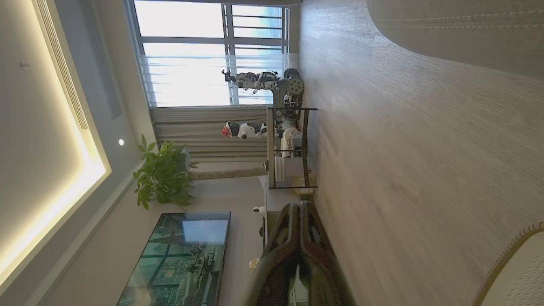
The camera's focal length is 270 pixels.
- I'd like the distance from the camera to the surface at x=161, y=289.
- Depth: 2.35 meters.
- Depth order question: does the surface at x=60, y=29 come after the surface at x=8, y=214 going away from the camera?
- Yes.
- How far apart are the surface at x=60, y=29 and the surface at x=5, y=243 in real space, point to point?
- 2.13 meters or so.
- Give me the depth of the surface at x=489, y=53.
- 0.26 meters.
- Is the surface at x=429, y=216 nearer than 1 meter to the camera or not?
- Yes.
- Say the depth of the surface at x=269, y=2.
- Maybe 3.47 meters.
